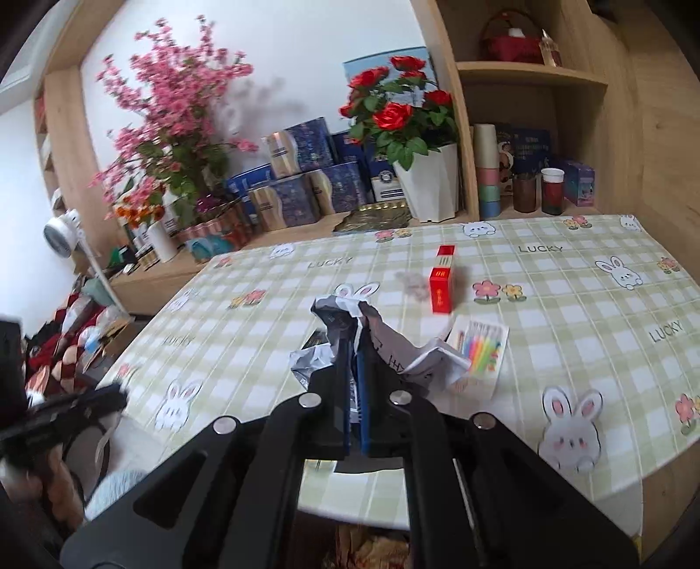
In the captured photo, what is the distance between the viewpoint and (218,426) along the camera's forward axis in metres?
0.062

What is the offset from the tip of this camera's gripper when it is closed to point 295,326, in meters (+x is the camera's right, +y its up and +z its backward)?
(-0.083, -0.032, -0.266)

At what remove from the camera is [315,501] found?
176 millimetres

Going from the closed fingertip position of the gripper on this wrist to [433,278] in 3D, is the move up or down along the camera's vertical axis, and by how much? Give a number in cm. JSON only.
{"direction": "up", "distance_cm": 3.9}

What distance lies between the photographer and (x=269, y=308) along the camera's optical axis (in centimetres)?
45.5

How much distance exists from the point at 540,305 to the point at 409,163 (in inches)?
14.05

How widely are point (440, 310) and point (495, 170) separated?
0.427 metres

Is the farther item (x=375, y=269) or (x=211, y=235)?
(x=211, y=235)

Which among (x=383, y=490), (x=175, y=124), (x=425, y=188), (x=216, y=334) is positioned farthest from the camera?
(x=175, y=124)

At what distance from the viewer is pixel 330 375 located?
9.4 centimetres

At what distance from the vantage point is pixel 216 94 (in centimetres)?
72.6

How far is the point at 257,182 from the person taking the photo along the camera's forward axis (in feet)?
3.137

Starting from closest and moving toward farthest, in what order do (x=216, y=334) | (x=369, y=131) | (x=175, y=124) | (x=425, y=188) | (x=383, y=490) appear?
1. (x=383, y=490)
2. (x=216, y=334)
3. (x=369, y=131)
4. (x=425, y=188)
5. (x=175, y=124)

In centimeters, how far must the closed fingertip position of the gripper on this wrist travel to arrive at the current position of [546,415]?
21.0

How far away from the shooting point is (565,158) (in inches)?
23.28

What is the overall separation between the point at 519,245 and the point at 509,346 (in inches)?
9.77

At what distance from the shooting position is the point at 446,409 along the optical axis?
22.7cm

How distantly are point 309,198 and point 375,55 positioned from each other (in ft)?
1.733

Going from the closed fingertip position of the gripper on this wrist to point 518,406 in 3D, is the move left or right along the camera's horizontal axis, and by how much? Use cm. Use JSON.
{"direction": "right", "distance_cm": 15.9}

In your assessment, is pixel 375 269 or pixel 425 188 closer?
pixel 375 269

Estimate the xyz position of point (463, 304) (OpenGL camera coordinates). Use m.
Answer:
(0.152, -0.032, -0.343)

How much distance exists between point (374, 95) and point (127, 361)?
767mm

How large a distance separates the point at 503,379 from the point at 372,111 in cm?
53.3

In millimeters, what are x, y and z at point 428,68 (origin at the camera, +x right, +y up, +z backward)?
(234, 643, -603)

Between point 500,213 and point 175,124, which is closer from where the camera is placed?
point 500,213

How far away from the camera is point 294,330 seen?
39.0 cm

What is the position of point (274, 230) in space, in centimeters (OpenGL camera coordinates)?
(-27.2, 17.9, -93.1)
